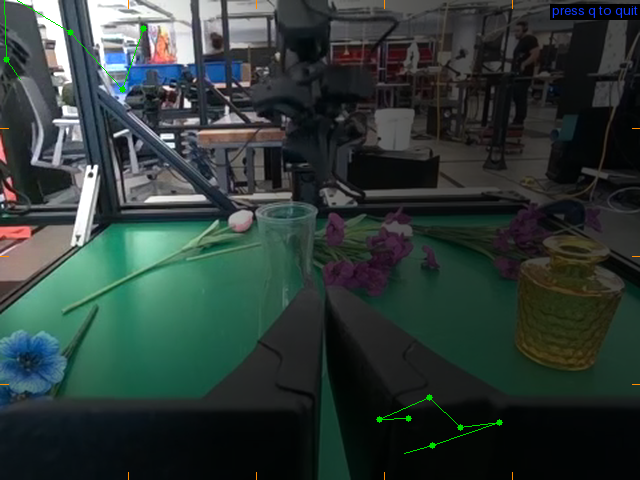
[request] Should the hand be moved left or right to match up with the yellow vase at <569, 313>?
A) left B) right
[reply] B
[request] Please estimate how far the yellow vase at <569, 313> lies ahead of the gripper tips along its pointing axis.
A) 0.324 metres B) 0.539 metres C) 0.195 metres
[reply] C
